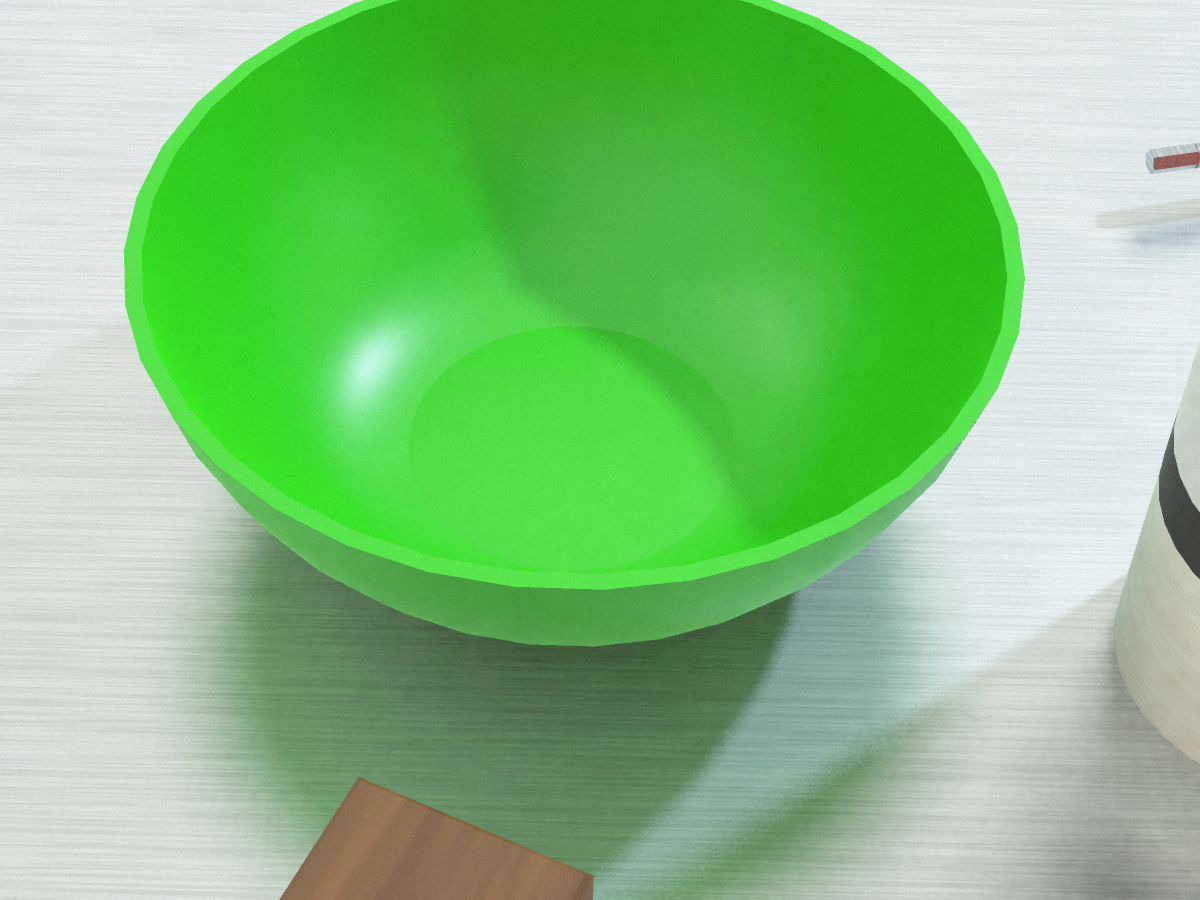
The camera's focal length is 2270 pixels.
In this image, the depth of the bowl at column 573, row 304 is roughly 454 mm.
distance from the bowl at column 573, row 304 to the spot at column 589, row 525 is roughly 57 mm
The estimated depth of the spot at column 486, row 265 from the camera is 454 mm.
